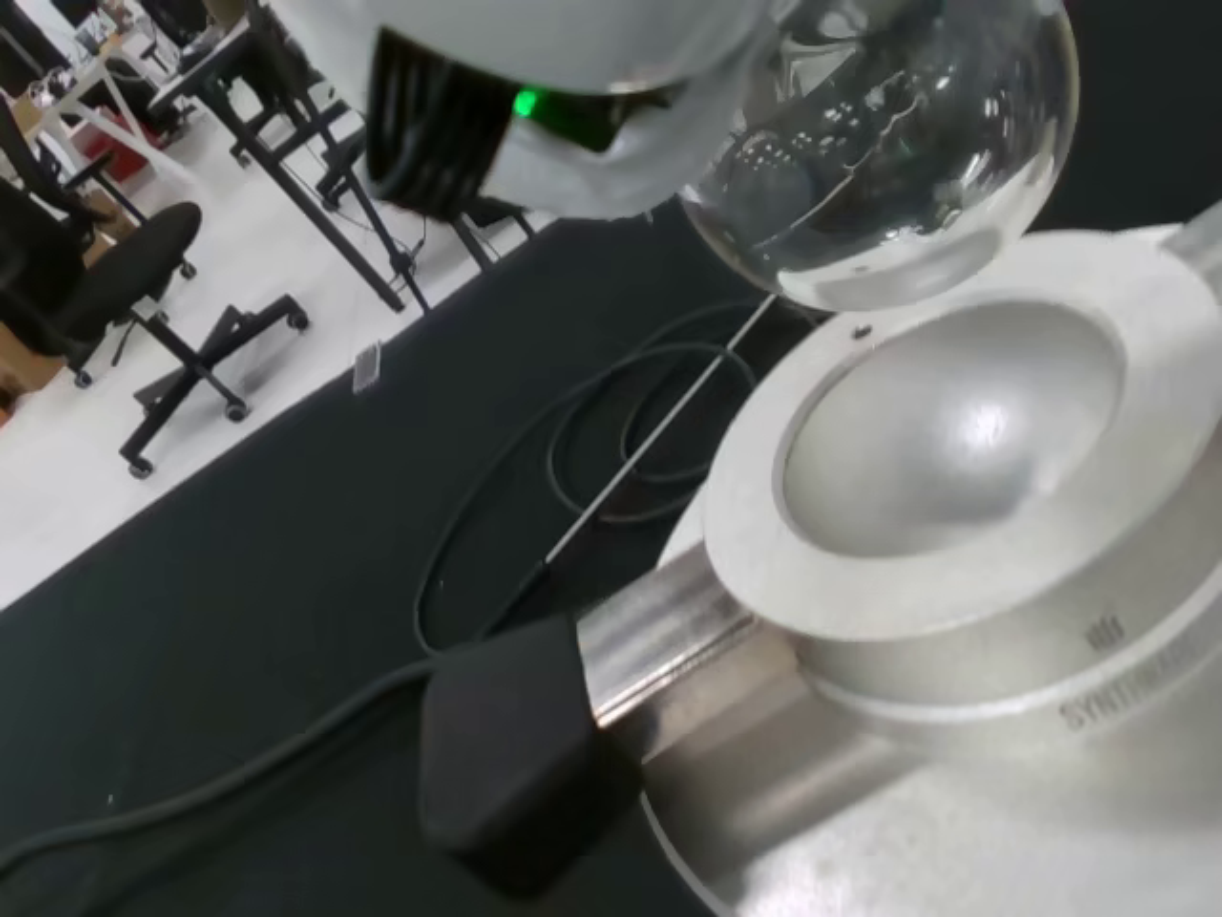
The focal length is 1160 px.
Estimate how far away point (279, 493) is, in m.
0.64
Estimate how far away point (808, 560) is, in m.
0.16
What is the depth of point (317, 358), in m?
3.02
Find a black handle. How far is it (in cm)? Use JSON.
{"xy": [518, 755], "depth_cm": 17.7}
